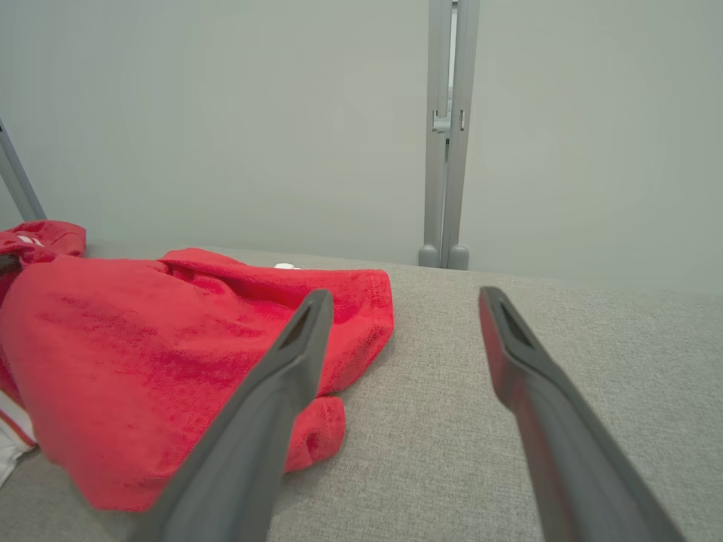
camera depth of the surface at (495, 225) = 634 mm
camera depth of the surface at (359, 415) = 252 mm
less depth (the surface at (548, 183) vs the surface at (126, 187)) = the surface at (548, 183)
the surface at (352, 196) depth value = 714 mm
camera-to-surface at (92, 168) distance = 834 mm
the surface at (55, 200) distance from lens = 909 mm
3D distance between the surface at (548, 183) and the surface at (92, 168) = 926 mm
